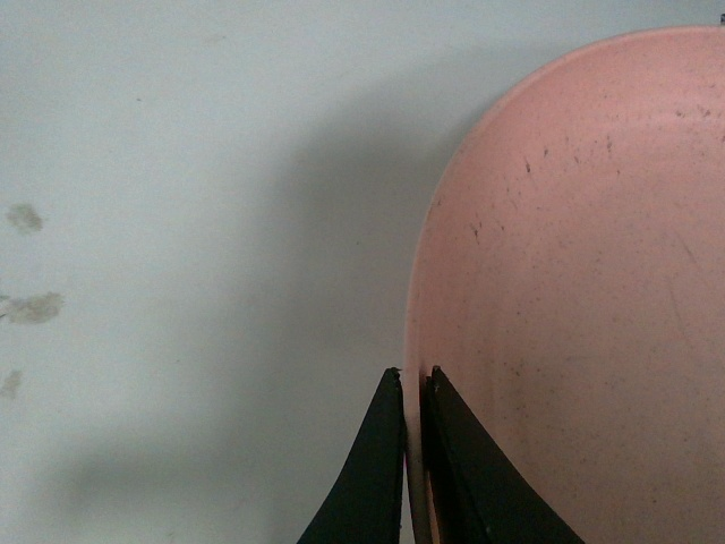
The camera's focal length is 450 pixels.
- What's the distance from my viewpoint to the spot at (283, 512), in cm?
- 11.1 cm
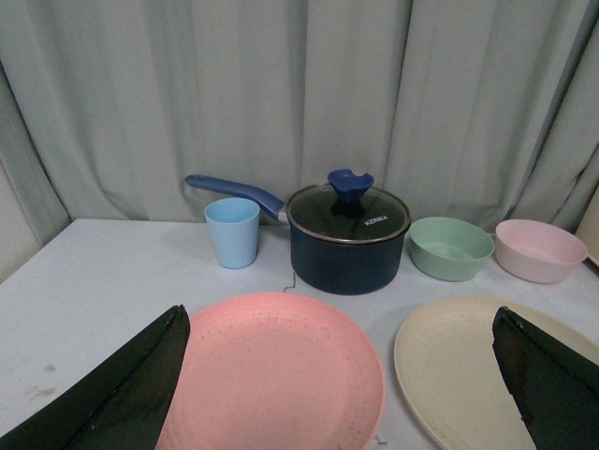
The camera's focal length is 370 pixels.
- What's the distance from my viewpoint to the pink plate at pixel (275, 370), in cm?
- 39.6 cm
